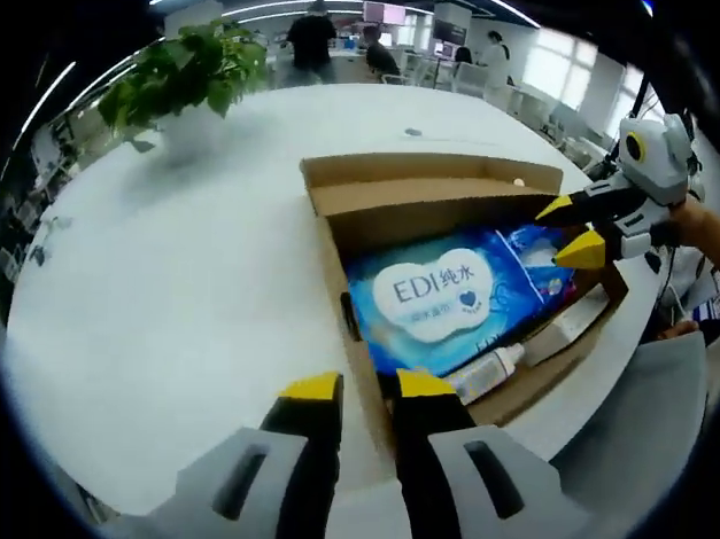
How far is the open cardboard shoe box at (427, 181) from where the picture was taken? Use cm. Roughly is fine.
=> The camera is 31 centimetres from the open cardboard shoe box at (427, 181).
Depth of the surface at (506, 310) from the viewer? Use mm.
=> Roughly 185 millimetres from the viewpoint.
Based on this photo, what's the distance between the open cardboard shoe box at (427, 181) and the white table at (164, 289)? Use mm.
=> Somewhere around 367 millimetres.
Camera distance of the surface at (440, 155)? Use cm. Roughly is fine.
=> Close to 32 centimetres.
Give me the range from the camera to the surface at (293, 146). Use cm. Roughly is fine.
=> I'd estimate 40 centimetres.
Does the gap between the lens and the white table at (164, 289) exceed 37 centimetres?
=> no
